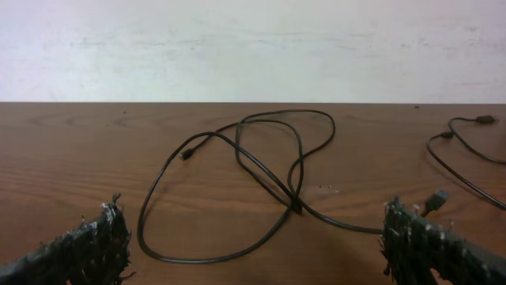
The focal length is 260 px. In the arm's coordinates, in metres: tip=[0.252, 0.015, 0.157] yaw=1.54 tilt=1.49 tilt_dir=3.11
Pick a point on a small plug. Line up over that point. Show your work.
Small plug: pixel (186, 153)
Going straight down, the gripper lands: below the picture
Offset right in the picture ≈ -0.113 m
Offset up in the picture ≈ 0.293 m
Picture right, in the arm's axes = (cos(yaw), sin(yaw)) = (cos(1.54), sin(1.54)) = (0.031, 1.000)
Picture up, in the arm's axes = (-sin(yaw), cos(yaw)) = (-1.000, 0.031)
Move = offset right × picture right + offset up × picture up = -0.113 × (0.031, 1.000) + 0.293 × (-1.000, 0.031) = (-0.297, -0.104) m
New position = tip + move = (0.252, 0.015) + (-0.297, -0.104) = (-0.045, -0.089) m
Distance to move = √((-0.297)² + (-0.104)²) = 0.315 m
Lined up before the move (within 0.02 m)? 0.315 ≥ 0.02, so no
